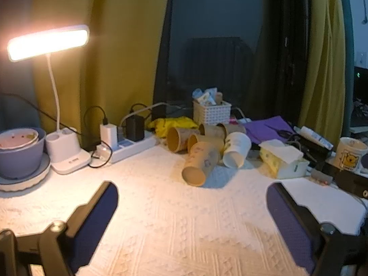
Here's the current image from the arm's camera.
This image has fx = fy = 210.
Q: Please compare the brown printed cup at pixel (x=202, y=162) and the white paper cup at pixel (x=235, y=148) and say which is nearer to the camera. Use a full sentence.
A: When the brown printed cup at pixel (x=202, y=162) and the white paper cup at pixel (x=235, y=148) are compared by distance to the camera, the closer is the brown printed cup.
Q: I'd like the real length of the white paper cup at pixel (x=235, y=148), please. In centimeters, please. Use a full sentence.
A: Measured end to end, the white paper cup at pixel (x=235, y=148) is approximately 9.7 centimeters.
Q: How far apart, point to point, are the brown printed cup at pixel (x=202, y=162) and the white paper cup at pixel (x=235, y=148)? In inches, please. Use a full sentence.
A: A straight line from the brown printed cup at pixel (x=202, y=162) to the white paper cup at pixel (x=235, y=148) would be 4.4 inches long.
